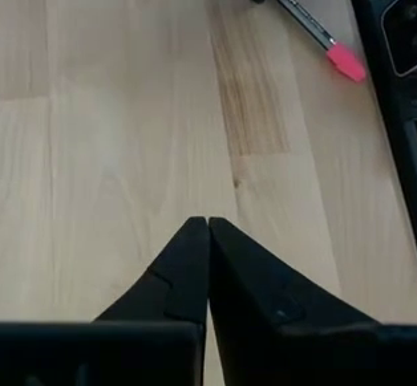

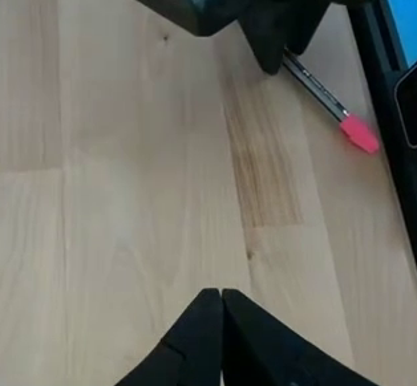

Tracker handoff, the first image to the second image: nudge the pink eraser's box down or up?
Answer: Down
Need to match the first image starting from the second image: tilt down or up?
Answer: Down
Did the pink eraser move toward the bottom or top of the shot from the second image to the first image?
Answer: Top
